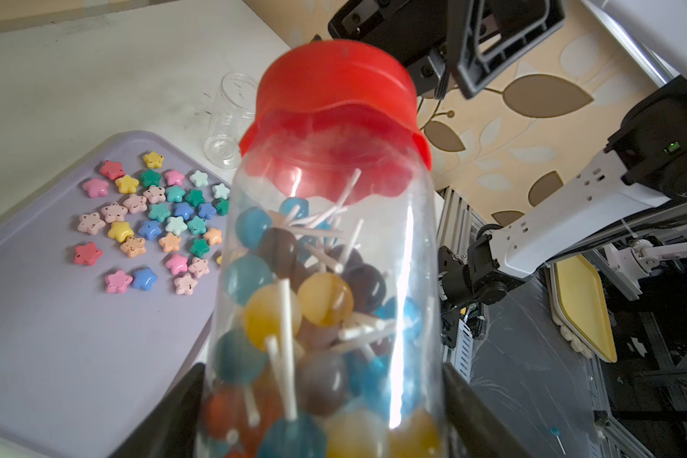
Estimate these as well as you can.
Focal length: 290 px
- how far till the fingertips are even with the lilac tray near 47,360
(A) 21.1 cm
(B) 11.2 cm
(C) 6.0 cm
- (B)
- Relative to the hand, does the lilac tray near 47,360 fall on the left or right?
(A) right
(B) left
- (B)
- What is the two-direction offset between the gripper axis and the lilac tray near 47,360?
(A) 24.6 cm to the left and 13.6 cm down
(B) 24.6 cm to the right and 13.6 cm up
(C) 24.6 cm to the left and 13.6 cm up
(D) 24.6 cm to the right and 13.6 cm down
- (A)
